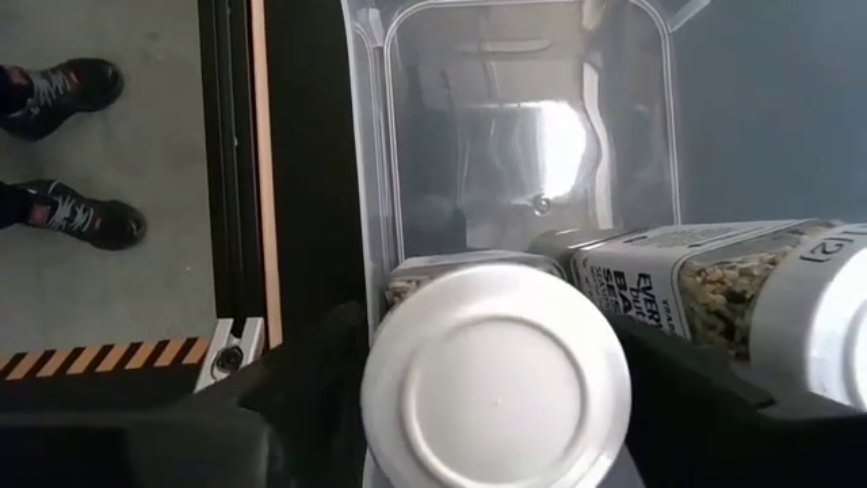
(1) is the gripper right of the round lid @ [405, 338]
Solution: Yes.
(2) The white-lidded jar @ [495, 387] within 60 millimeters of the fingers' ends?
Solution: Yes.
